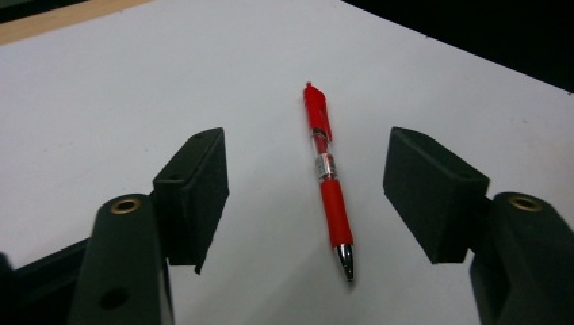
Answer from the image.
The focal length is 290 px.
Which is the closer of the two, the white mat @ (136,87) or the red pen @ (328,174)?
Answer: The red pen.
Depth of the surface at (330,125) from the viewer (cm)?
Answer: 20.7 centimetres.
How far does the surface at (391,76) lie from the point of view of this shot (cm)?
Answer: 24.3 centimetres.
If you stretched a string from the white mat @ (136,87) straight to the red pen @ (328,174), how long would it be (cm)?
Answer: 17.0 centimetres.
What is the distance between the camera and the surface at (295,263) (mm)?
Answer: 146 millimetres.
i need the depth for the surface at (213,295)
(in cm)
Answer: 13.6 centimetres.
